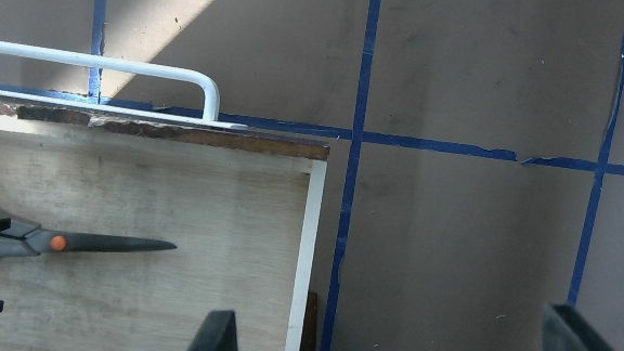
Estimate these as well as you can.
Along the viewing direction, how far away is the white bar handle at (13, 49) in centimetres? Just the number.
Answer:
31.0
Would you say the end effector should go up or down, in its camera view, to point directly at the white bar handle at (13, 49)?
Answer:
up
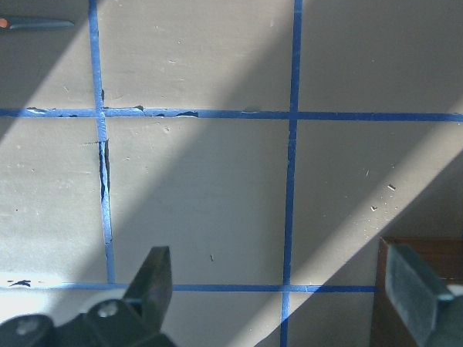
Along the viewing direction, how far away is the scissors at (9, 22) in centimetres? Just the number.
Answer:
41.8
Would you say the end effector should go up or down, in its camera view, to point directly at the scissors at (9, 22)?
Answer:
up
